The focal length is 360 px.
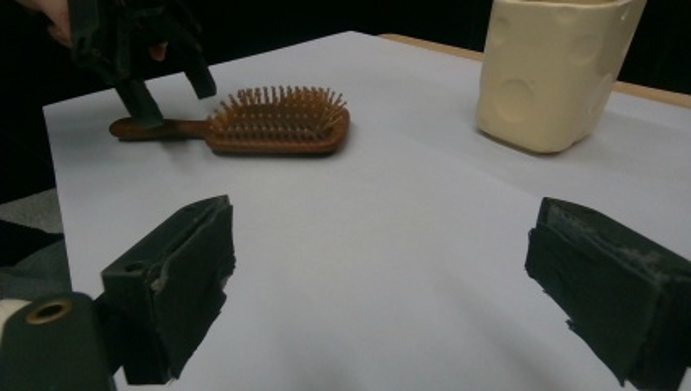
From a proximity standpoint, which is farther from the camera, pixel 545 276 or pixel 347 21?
pixel 347 21

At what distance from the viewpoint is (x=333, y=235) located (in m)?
0.228

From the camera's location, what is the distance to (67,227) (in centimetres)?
25.2

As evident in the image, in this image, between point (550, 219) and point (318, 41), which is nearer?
point (550, 219)

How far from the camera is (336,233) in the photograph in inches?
9.00

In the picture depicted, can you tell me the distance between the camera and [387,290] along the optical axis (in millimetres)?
190

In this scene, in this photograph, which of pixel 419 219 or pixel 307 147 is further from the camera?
pixel 307 147

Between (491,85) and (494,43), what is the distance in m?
0.032

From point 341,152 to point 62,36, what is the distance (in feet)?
0.864

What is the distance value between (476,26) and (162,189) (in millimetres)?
1471

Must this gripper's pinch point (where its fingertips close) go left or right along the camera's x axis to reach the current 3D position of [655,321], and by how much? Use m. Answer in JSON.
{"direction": "right", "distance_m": 0.045}

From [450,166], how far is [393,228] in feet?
0.286

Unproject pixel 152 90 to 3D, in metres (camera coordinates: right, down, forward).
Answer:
(-0.262, -0.142, 0.479)

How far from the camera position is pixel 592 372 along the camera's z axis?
0.149 m

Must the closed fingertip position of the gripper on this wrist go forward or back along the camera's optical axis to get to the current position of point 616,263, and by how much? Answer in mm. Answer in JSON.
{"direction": "back", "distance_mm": 45}

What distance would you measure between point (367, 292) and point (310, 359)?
1.80 inches

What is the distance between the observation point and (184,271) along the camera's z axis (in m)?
0.070

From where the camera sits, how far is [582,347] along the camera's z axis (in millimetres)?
158

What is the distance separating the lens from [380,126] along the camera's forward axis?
0.349 metres

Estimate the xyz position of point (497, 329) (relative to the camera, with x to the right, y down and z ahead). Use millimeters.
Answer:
(73, 64, 168)

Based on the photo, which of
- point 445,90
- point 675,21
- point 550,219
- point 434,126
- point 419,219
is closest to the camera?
point 550,219

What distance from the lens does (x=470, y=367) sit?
155 mm

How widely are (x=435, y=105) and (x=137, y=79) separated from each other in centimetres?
28.1

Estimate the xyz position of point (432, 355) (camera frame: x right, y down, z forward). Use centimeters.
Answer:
(4.0, 7.3, 16.0)

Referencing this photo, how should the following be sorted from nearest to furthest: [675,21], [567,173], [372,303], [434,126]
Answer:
1. [372,303]
2. [567,173]
3. [434,126]
4. [675,21]

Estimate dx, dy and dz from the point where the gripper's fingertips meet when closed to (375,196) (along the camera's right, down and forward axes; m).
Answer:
(0.013, -0.006, 0.145)

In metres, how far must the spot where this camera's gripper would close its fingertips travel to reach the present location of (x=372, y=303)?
0.088
